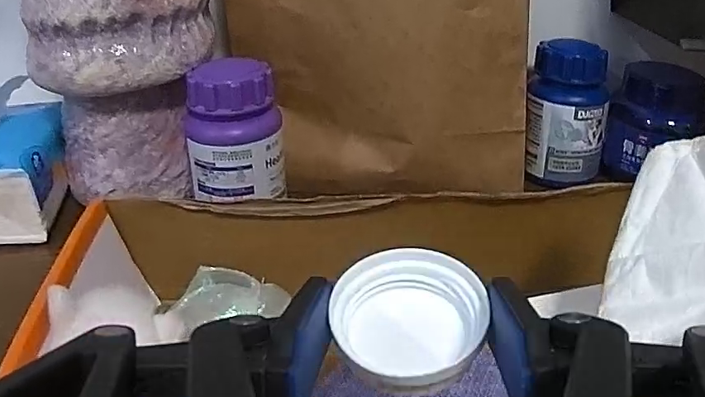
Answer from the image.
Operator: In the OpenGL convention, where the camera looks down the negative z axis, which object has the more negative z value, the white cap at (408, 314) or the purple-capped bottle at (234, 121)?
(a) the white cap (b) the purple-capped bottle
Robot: b
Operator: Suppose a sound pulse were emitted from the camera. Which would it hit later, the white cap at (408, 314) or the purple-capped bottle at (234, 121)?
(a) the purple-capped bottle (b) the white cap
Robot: a
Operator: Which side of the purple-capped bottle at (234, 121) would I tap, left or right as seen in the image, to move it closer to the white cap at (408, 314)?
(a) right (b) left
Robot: b
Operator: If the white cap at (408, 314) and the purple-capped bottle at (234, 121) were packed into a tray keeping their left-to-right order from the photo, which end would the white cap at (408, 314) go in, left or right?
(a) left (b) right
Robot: b
